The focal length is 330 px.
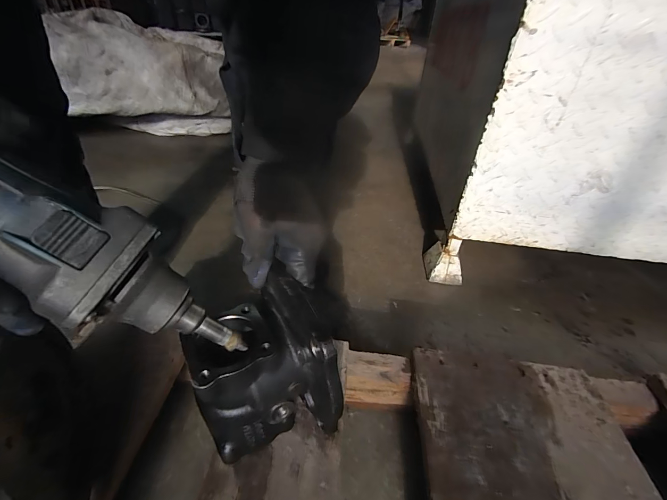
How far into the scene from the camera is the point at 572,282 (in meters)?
0.752

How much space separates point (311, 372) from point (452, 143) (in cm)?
65.1

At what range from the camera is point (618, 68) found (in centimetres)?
47.8

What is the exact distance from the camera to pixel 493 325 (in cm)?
62.6

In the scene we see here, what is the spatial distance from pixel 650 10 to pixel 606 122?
143 millimetres

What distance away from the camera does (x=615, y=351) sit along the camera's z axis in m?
0.581

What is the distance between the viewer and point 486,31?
656mm

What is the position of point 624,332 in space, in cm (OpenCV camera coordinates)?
(54.7, 15.6, 61.7)

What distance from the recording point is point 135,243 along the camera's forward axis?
173 millimetres

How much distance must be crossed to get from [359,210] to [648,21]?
2.104 feet

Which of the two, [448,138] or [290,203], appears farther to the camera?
[448,138]

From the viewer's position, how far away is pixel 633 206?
0.587 m

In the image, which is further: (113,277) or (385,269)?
(385,269)

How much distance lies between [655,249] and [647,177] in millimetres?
187

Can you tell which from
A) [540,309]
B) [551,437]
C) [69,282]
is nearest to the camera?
[69,282]

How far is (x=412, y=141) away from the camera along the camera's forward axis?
144.4cm

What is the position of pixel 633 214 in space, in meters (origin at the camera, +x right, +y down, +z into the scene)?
(0.549, -0.065, 0.600)

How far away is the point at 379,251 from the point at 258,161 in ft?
1.862

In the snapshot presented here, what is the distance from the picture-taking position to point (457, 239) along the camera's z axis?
66.2 cm

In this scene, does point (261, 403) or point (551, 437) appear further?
point (551, 437)

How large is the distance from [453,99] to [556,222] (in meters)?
0.379

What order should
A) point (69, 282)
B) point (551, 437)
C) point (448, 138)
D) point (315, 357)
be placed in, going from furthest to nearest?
point (448, 138)
point (551, 437)
point (315, 357)
point (69, 282)

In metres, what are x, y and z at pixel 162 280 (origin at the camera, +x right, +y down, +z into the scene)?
(-0.100, 0.018, 0.192)
